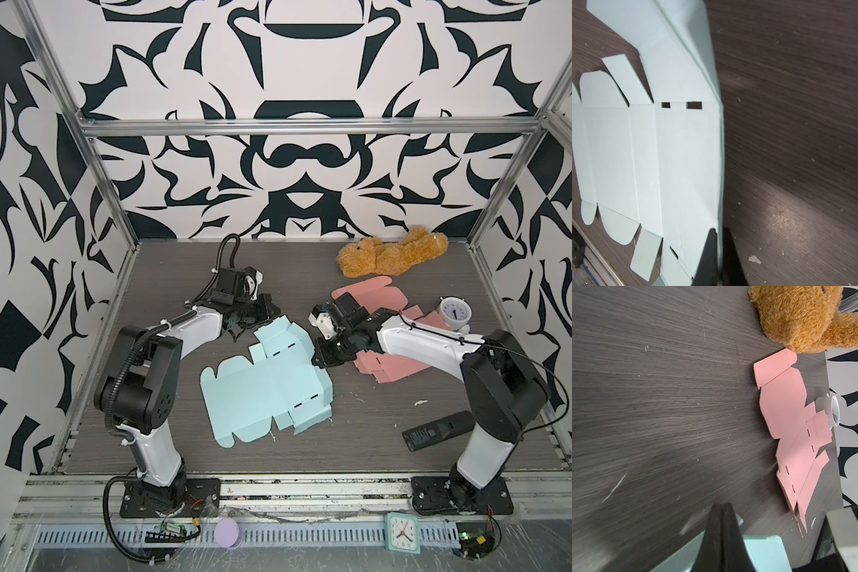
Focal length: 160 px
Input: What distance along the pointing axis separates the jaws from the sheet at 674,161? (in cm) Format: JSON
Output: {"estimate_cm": 6.6}
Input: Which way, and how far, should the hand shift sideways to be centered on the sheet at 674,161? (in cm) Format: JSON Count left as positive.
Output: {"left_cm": 4.0}
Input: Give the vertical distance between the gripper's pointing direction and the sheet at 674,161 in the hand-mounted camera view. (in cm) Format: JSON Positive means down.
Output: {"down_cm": -0.7}
